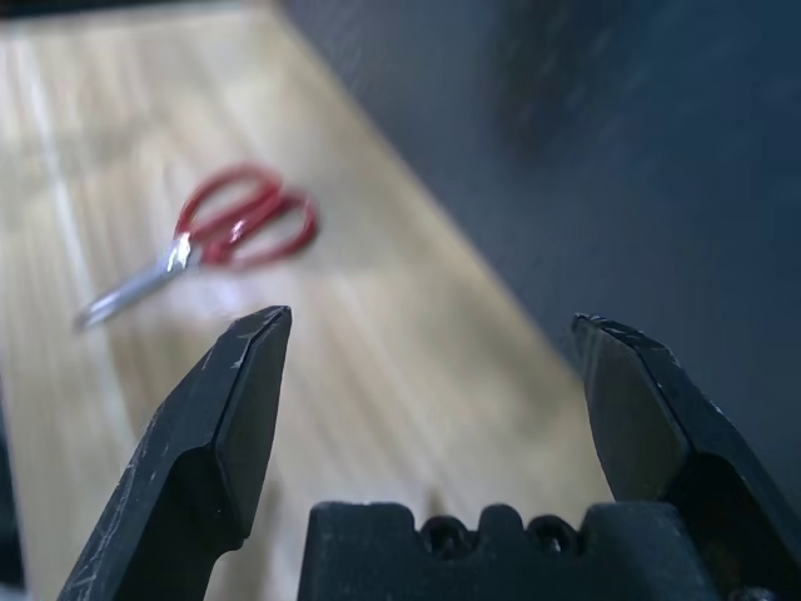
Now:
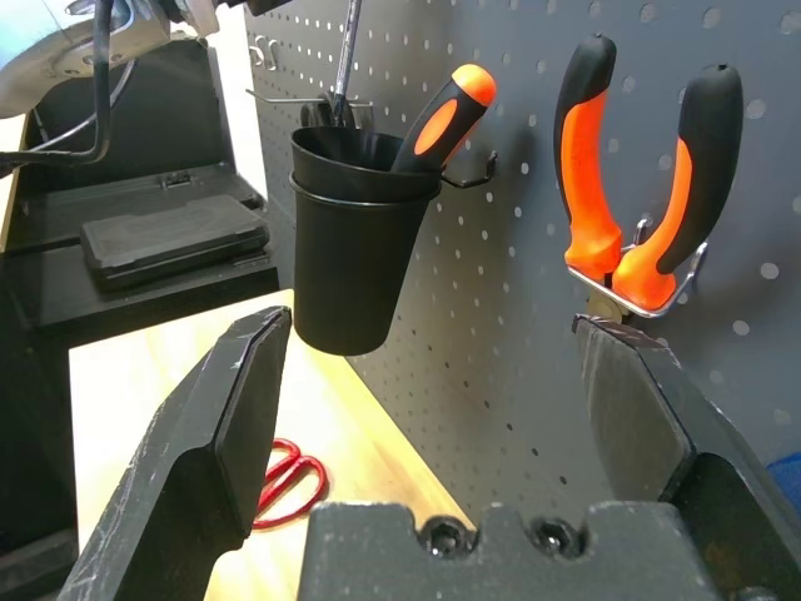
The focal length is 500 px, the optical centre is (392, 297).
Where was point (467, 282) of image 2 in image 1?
out of view
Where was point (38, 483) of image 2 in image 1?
out of view
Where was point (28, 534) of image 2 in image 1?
out of view
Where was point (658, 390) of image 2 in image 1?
on the gripper
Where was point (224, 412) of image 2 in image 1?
on the gripper
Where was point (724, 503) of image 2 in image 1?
on the gripper
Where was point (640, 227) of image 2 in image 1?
out of view
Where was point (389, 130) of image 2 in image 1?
out of view
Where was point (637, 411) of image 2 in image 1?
on the gripper
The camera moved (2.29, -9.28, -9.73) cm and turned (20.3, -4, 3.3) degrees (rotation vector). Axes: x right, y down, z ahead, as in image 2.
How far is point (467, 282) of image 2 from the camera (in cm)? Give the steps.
Same point in image 1: out of view, so can't triangulate
Depth ≈ 33.6 cm
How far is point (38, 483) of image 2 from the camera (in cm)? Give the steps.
Same point in image 1: out of view, so can't triangulate
Depth ≈ 94.7 cm
